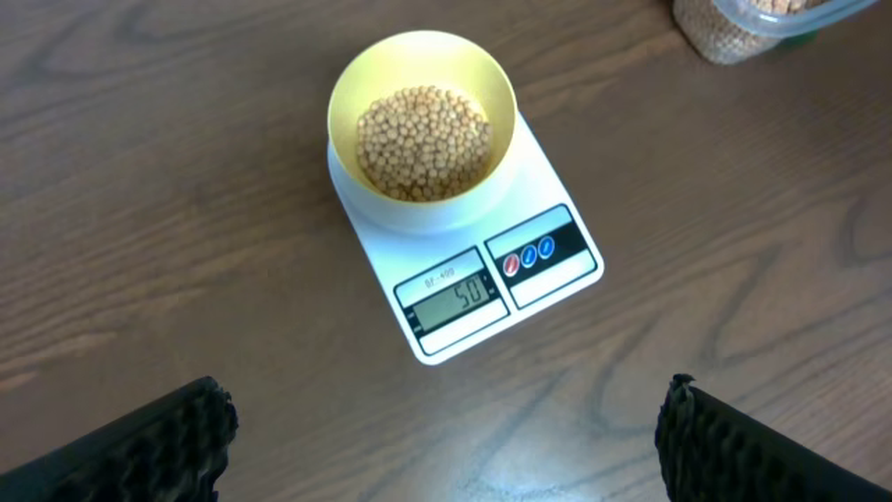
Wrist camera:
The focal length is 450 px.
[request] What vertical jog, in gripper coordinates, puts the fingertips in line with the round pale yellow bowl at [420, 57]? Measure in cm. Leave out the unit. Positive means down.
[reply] -5.5
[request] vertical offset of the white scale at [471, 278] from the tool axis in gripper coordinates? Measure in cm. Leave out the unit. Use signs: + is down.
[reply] 8.7
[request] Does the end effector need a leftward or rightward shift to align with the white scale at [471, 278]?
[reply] right
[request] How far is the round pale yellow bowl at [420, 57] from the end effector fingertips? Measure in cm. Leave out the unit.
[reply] 27.0
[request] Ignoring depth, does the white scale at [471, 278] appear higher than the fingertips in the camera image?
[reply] yes
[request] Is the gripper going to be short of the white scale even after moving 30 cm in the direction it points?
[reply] no
